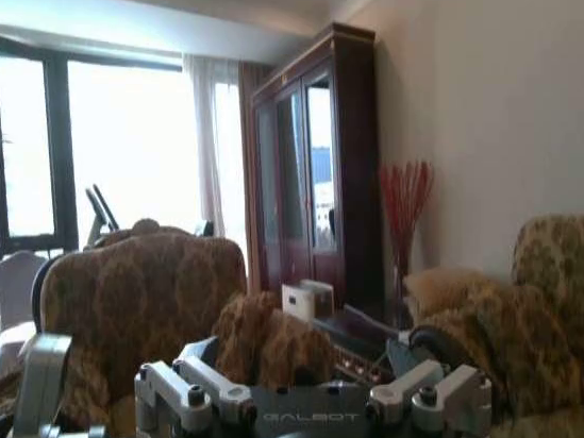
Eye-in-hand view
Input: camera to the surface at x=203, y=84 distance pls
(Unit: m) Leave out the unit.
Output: 3.97
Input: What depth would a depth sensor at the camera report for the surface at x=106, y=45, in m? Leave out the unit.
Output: 3.56
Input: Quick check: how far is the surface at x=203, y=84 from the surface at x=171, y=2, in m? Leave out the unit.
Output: 1.18
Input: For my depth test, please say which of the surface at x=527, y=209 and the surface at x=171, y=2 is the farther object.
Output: surface at x=171, y=2
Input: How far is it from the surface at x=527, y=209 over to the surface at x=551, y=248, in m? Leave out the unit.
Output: 0.41
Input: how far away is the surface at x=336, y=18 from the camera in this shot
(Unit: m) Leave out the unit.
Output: 3.40
